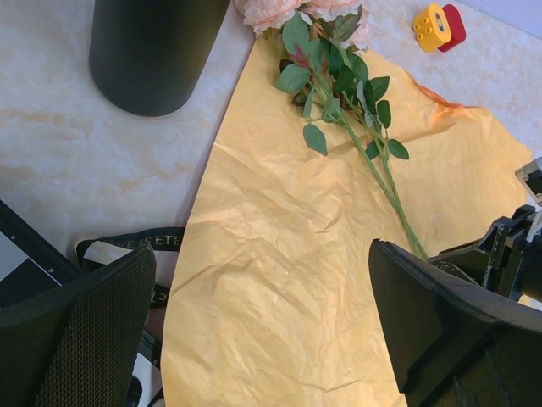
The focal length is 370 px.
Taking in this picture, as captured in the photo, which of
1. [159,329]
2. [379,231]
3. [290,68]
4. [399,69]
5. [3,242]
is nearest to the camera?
[3,242]

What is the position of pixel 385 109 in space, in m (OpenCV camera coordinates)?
(0.142, -0.116, 0.453)

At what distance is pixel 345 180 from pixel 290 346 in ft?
0.667

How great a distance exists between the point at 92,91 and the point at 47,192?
0.103 meters

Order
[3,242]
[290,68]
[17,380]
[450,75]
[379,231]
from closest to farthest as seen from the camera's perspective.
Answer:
[17,380], [3,242], [290,68], [379,231], [450,75]

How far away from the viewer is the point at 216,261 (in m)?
0.338

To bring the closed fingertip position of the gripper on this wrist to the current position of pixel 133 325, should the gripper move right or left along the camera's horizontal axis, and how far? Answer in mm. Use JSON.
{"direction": "left", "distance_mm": 44}

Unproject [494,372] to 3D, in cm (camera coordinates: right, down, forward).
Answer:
(4.3, 3.3, 7.1)

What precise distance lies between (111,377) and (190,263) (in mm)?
222

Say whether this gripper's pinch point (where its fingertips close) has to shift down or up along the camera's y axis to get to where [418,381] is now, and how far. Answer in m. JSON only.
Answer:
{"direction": "down", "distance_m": 0.031}

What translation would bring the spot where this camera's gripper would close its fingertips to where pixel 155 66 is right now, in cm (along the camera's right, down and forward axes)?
(-8.7, -12.4, 12.8)

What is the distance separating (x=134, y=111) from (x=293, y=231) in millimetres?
200

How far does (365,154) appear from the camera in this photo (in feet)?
1.511

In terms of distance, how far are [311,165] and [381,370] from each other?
252 millimetres

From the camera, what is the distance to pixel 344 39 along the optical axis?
415 mm

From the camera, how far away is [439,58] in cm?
58.9

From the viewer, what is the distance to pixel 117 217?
1.080 feet

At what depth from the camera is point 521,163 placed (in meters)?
0.633

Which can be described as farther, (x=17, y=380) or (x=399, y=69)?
(x=399, y=69)

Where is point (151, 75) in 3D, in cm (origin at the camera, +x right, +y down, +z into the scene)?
(-9.5, -10.1, 28.9)

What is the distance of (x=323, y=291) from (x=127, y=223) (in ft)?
0.706

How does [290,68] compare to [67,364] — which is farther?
[290,68]

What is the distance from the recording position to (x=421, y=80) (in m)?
0.557

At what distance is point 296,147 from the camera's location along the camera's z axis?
1.398ft

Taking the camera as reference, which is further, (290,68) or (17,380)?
(290,68)

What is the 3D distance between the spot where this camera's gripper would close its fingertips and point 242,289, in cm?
20.4

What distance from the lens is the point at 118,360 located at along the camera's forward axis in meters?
0.108
